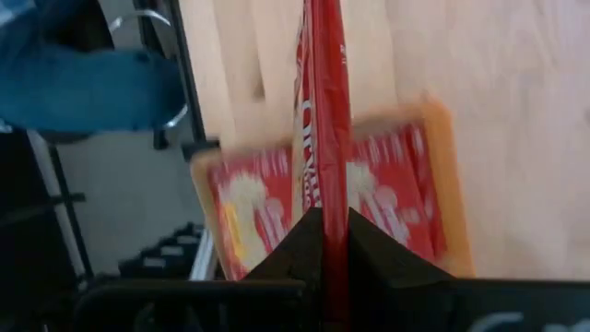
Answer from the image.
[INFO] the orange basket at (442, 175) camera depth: 244 millimetres
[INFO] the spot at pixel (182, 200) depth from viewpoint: 1419 millimetres
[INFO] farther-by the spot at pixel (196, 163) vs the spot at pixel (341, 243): 237 millimetres
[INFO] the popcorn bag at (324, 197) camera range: 84 millimetres
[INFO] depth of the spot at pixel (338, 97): 86 millimetres
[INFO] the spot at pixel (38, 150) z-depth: 1631 millimetres
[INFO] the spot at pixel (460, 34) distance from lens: 261 millimetres
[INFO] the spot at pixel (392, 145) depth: 243 millimetres
